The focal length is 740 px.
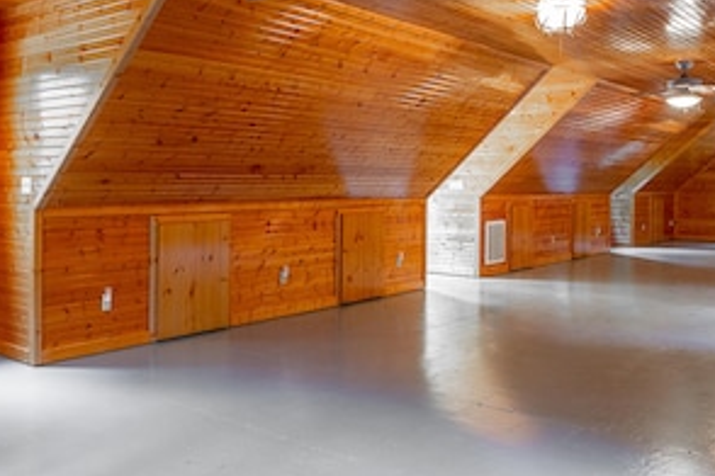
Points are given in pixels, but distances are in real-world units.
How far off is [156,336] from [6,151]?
2.04 meters

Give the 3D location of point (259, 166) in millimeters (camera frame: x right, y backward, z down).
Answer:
(-917, -6643, -658)

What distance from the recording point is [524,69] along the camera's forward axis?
7981 mm

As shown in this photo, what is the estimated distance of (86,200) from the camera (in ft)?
17.9

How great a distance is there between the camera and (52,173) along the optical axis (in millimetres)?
4985

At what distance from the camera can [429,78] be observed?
276 inches

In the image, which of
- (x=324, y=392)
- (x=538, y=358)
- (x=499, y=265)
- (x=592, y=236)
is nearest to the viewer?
(x=324, y=392)

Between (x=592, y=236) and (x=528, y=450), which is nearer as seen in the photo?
(x=528, y=450)

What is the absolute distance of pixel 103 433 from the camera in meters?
3.97

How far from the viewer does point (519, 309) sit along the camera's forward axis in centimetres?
862

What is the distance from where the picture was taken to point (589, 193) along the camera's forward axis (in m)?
14.6

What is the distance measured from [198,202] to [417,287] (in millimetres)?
4117

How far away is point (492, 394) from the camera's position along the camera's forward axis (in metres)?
5.26

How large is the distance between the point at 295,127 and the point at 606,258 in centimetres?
934

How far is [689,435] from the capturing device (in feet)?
15.2

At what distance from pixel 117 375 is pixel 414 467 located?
7.79 feet

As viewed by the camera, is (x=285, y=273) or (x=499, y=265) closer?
(x=285, y=273)

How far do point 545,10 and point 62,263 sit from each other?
4116 millimetres

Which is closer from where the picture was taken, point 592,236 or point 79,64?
point 79,64

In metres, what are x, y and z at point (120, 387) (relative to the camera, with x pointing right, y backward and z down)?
(-1.62, -4.87, 1.02)

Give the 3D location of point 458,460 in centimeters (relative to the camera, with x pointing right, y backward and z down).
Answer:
(47, -399, 111)

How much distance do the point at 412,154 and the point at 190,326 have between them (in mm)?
3296

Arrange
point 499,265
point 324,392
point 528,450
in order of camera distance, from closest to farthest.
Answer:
point 528,450
point 324,392
point 499,265
